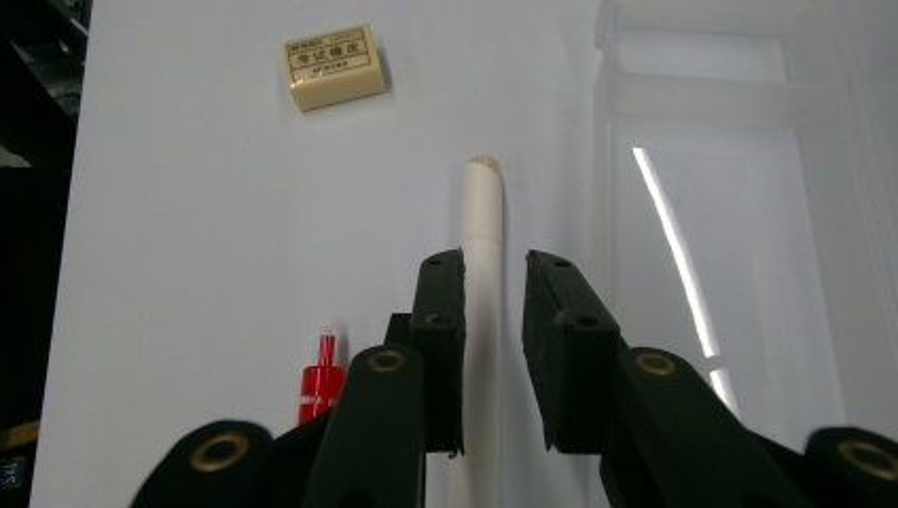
How far should the jaws open to grab the eraser?
(A) 50 mm
(B) 82 mm
(C) 31 mm
(D) 19 mm
Answer:
(C)
How far into the scene is the red plastic click pen, counting from the camera?
(A) 386 mm
(B) 264 mm
(C) 123 mm
(D) 180 mm
Answer:
(C)
Distance from camera: which is greater, the eraser or the white cylindrical stick?
(A) the white cylindrical stick
(B) the eraser
Answer:
(B)
How far is it from the red plastic click pen near x=322, y=375 over to the white cylindrical stick near x=475, y=479?
(A) 49 mm
(B) 22 mm
Answer:
(A)
